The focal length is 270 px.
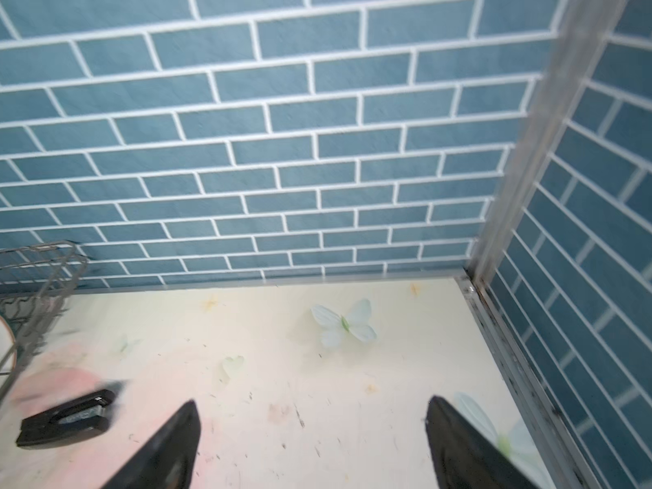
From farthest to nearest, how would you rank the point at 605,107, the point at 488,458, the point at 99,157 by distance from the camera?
1. the point at 99,157
2. the point at 605,107
3. the point at 488,458

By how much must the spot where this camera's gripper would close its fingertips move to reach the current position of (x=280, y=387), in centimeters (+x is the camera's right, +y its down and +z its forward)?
(-6.0, 13.7, 29.0)

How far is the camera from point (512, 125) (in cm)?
39.5

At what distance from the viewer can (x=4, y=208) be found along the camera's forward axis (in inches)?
17.38

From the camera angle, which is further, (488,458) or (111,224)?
(111,224)

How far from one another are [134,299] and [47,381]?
0.165 metres

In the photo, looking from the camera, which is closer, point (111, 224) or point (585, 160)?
point (585, 160)

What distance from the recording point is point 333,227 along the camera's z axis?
0.496 meters

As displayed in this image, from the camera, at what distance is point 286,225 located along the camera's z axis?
0.494 meters

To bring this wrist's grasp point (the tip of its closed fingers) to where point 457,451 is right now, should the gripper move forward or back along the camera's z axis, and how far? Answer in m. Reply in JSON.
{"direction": "back", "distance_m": 0.019}

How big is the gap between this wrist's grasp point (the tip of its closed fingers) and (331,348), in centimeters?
34.8

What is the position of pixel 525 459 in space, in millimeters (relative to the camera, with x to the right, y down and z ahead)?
(227, 231, 326)

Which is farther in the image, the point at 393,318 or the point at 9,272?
the point at 9,272

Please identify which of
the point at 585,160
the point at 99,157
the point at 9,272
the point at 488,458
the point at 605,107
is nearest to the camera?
the point at 488,458

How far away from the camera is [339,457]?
12.76 inches

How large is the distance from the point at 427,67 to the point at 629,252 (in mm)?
291

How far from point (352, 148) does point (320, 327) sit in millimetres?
267

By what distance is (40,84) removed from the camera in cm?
34.0

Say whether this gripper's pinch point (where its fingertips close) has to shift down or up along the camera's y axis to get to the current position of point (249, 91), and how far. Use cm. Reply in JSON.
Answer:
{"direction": "up", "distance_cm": 24.3}

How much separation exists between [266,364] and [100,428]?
22.7 centimetres

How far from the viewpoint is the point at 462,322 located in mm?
462

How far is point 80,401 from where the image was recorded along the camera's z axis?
34.1cm

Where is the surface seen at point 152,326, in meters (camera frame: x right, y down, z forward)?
(-0.309, 0.136, 0.461)

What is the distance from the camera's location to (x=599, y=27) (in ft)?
1.098

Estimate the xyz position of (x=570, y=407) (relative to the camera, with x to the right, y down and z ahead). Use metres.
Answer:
(0.323, 0.203, 0.384)

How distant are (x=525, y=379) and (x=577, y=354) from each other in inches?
2.71

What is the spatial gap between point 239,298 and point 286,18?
401 mm
